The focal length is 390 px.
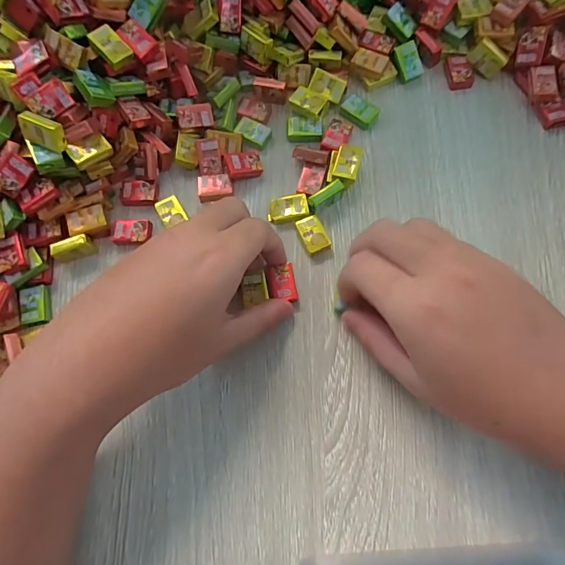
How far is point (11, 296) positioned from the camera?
0.256m

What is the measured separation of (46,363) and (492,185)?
293 millimetres

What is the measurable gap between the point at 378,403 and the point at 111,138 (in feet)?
0.818

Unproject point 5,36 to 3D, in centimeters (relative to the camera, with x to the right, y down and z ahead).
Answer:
(-18.3, -16.2, 25.6)

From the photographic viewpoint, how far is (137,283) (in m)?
0.189

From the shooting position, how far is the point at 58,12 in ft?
0.814

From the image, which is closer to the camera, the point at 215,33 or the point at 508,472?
the point at 508,472

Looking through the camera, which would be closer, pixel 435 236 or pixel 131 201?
pixel 435 236

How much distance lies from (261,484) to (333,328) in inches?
4.08

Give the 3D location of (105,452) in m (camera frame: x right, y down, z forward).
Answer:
(-0.110, 0.106, 0.241)

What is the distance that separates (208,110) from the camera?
28.5cm

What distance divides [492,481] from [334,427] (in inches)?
3.69

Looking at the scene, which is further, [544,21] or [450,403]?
[544,21]

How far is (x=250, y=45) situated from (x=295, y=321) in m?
0.208

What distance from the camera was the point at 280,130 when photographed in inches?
11.70

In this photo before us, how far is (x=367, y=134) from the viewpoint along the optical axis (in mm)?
292

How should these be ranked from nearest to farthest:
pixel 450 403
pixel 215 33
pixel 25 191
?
1. pixel 450 403
2. pixel 25 191
3. pixel 215 33

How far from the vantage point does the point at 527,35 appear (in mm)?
280

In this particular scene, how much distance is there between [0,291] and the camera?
250 millimetres

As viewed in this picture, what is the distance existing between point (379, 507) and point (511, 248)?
0.606 feet

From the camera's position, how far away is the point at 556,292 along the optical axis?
25.1cm

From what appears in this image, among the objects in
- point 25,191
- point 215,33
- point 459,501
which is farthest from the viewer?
point 215,33

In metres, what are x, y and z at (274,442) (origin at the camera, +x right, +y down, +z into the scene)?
(-0.005, 0.098, 0.238)
